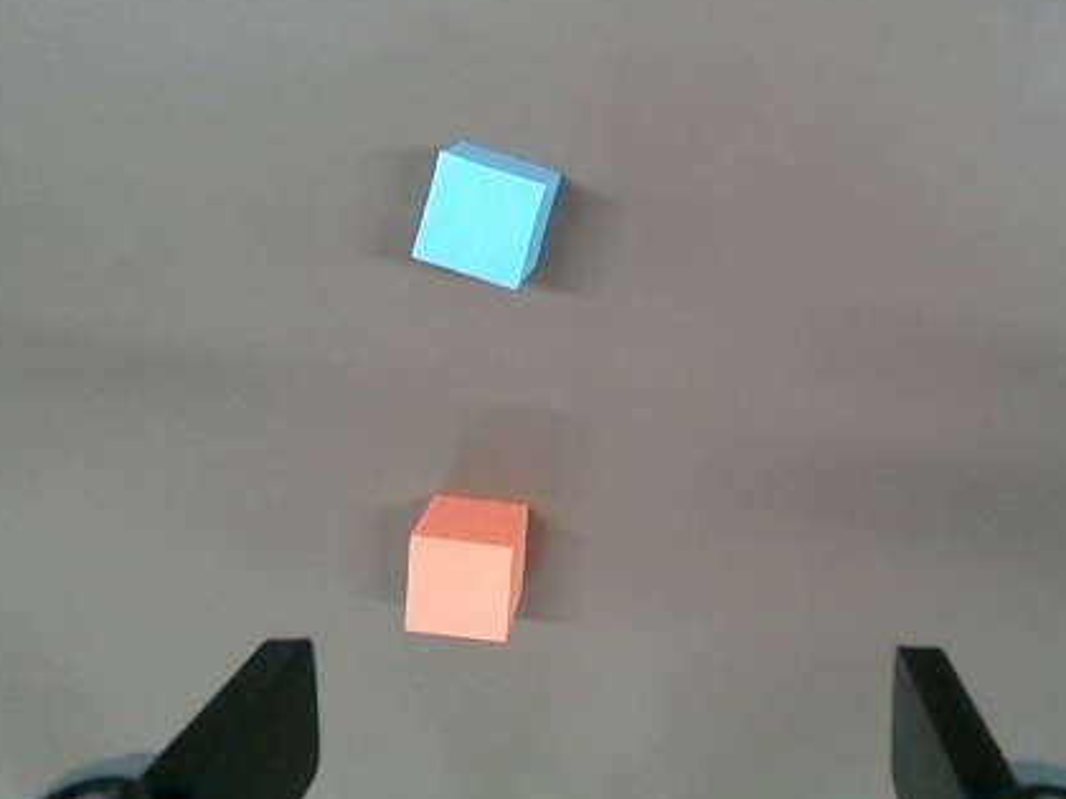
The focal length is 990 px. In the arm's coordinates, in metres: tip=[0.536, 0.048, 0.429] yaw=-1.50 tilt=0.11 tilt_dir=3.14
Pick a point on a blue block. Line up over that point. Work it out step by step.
Blue block: pixel (488, 206)
Where the gripper would land: (659, 252)
Offset right in the image ≈ -0.088 m
Offset up in the image ≈ 0.035 m
Image right, in the arm's axes = (cos(yaw), sin(yaw)) = (cos(-1.50), sin(-1.50)) = (0.071, -0.997)
Image up, in the arm's axes = (-sin(yaw), cos(yaw)) = (0.997, 0.071)
Move = offset right * image right + offset up * image up = -0.088 * (0.071, -0.997) + 0.035 * (0.997, 0.071) = (0.029, 0.090) m
Goal = tip + move = (0.536, 0.048) + (0.029, 0.090) = (0.565, 0.138) m
Distance to move = sqrt(0.029^2 + 0.090^2) = 0.095 m
Already lined up (within 0.02 m)? 0.095 >= 0.02, so no
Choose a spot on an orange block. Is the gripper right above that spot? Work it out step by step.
Orange block: pixel (465, 549)
Where the gripper would land: (659, 252)
Offset right in the image ≈ -0.114 m
Offset up in the image ≈ -0.164 m
Image right, in the arm's axes = (cos(yaw), sin(yaw)) = (cos(-1.50), sin(-1.50)) = (0.071, -0.997)
Image up, in the arm's axes = (-sin(yaw), cos(yaw)) = (0.997, 0.071)
Move = offset right * image right + offset up * image up = -0.114 * (0.071, -0.997) + (-0.164) * (0.997, 0.071) = (-0.172, 0.102) m
Goal = tip + move = (0.536, 0.048) + (-0.172, 0.102) = (0.364, 0.150) m
Distance to move = sqrt((-0.172)^2 + 0.102^2) = 0.200 m
Lined up (within 0.02 m)? 0.200 >= 0.02, so no
